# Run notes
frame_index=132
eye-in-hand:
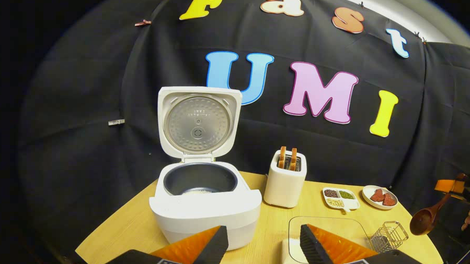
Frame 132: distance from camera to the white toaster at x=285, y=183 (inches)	19.6
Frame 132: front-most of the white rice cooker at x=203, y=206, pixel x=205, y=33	white rice cooker at x=203, y=206
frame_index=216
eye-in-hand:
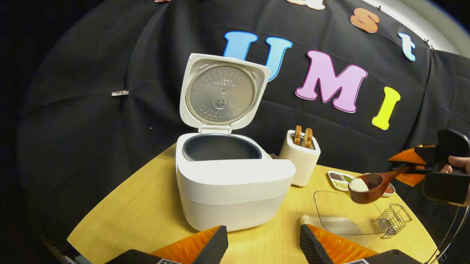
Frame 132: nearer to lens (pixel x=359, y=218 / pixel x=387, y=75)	pixel x=359, y=218
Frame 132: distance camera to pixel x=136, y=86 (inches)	32.8
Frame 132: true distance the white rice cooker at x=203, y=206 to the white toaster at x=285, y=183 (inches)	12.5
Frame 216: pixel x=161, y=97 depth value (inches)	32.8
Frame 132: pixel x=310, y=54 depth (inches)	27.3
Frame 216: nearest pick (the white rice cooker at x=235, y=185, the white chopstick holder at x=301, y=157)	white rice cooker
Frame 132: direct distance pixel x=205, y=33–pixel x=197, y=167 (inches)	31.1
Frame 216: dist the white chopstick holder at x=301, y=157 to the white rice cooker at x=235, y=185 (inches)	13.4
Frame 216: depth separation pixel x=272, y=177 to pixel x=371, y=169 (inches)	20.5
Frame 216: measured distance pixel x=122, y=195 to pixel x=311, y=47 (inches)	40.6
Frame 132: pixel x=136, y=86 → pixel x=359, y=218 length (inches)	51.8
